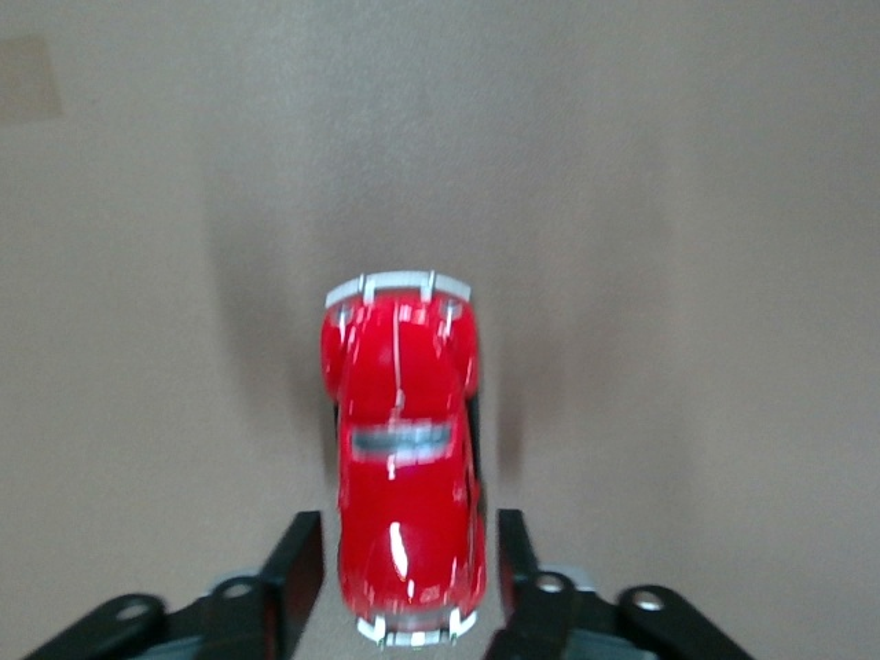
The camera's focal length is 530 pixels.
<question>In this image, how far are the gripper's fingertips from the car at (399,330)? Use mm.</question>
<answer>about 69 mm</answer>
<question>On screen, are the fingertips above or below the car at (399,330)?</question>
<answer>below</answer>
